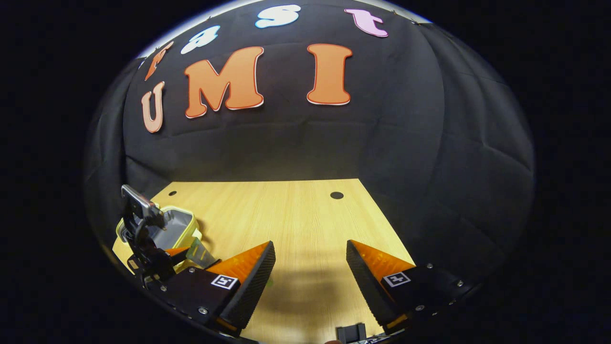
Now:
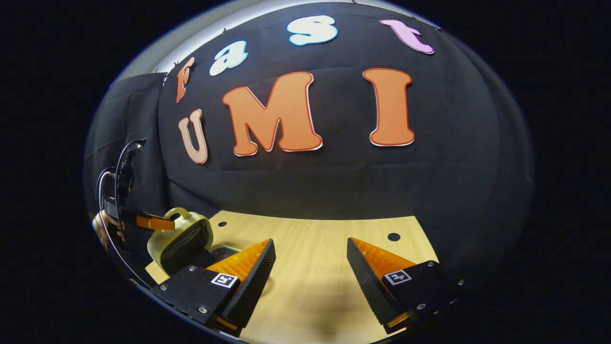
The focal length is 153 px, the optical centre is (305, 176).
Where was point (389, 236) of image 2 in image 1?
[332, 194]
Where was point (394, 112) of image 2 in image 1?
[332, 77]
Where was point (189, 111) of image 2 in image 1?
[154, 85]
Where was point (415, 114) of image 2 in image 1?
[351, 80]
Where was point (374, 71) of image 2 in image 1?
[318, 45]
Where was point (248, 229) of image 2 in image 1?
[196, 194]
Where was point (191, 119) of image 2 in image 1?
[154, 91]
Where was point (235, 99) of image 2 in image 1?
[195, 69]
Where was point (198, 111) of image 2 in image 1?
[162, 82]
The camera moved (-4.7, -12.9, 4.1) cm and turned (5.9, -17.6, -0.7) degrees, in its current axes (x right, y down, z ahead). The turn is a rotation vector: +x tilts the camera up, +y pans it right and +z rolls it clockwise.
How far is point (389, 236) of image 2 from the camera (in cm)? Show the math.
In image 1: (332, 194)
Lens distortion: too large to triangulate
Depth ≈ 49.5 cm
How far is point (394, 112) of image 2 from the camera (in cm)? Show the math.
In image 1: (332, 77)
Lens distortion: too large to triangulate
Depth ≈ 39.0 cm
